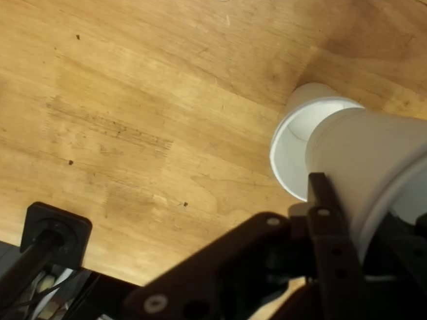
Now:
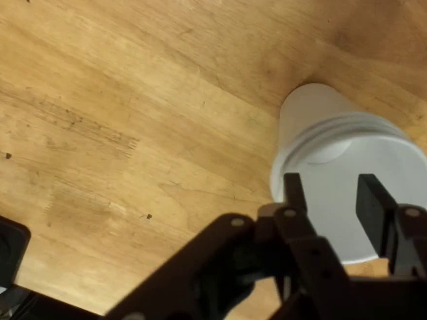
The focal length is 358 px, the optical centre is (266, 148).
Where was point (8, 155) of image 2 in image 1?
[70, 162]
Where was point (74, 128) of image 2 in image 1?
[120, 135]
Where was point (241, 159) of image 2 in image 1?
[257, 151]
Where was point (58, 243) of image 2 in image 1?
[114, 231]
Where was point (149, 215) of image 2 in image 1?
[185, 203]
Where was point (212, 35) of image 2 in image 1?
[224, 51]
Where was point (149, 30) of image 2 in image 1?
[174, 51]
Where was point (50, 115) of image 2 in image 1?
[101, 127]
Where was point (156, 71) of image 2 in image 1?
[182, 84]
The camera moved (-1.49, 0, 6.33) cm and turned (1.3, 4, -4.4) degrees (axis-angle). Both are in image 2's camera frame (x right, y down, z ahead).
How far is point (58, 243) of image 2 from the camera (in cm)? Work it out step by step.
Same point in image 1: (114, 231)
Lens distortion: small
With the camera's turn undone = (114, 231) rotated by (-1.3, -4, 4.4) degrees = (76, 229)
Disparity in x = 76 − 58 = 18 px
Pixels from centre = 76 − 266 = -190 px
Depth = (focal length × move right − pixels from centre × move ahead) ÷ disparity = (358 × (-1.49) − (-190) × 6.33) ÷ 18 = (-533.42 − (-1202.7)) ÷ 18 = 669.28 ÷ 18 = 37.2 cm
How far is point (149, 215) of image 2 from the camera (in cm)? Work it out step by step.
Same point in image 1: (185, 203)
Lens distortion: small
With the camera's turn undone = (185, 203) rotated by (-1.3, -4, 4.4) degrees = (154, 205)
Disparity in y = 205 − 215 = -10 px
Pixels from centre = 205 − 148 = 57 px
Depth = (focal length × move down − pixels from centre × move ahead) ÷ disparity = (358 × 0 − 57 × 6.33) ÷ (-10) = (0 − 360.81) ÷ (-10) = -360.81 ÷ (-10) = 36.1 cm
